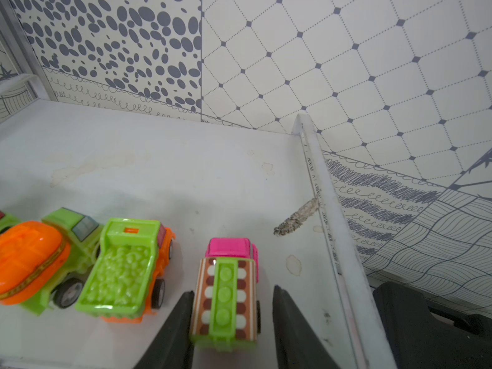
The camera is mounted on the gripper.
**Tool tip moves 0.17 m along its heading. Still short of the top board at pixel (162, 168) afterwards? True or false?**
false

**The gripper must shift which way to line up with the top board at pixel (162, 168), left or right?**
left

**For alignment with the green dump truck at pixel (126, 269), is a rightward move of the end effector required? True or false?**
false

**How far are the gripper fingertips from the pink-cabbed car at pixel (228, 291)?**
1.5 cm

